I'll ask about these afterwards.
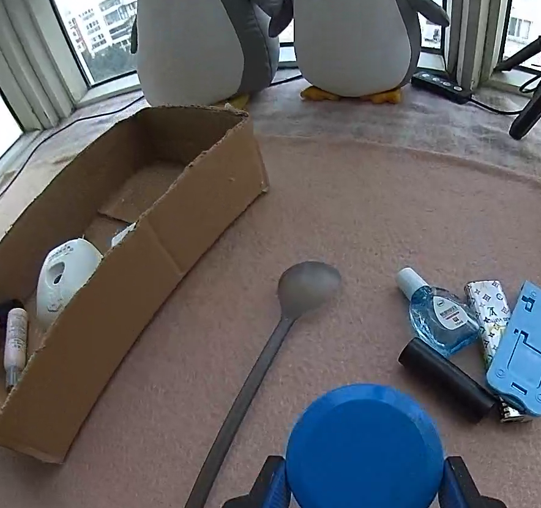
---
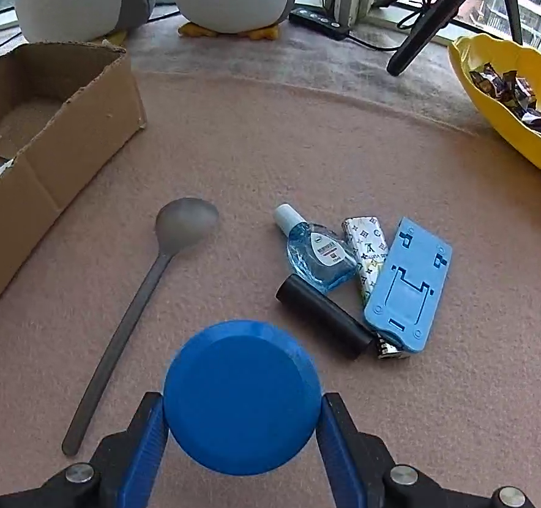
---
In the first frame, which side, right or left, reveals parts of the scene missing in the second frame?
left
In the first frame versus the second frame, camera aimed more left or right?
left
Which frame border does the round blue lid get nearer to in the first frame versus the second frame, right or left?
right
